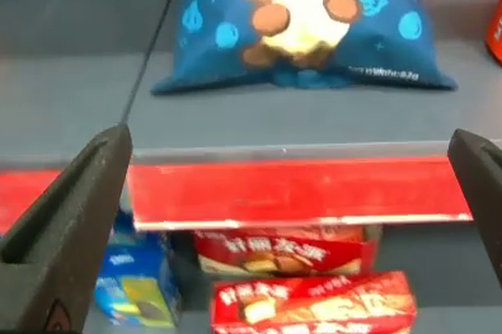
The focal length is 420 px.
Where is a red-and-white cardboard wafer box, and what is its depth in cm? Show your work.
Pixel: (320, 316)
Opposite edges: (211, 324), (415, 310)
Span in pixels = √((415 - 211)² + (324 - 310)²) = 204 px
Actual span ≈ 22.2 cm
Depth = focal length · actual span / span in pixels = 420 · 22.2 / 204 = 45.7 cm
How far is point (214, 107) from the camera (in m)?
0.28
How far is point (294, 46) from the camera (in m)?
0.25
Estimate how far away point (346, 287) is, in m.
0.47
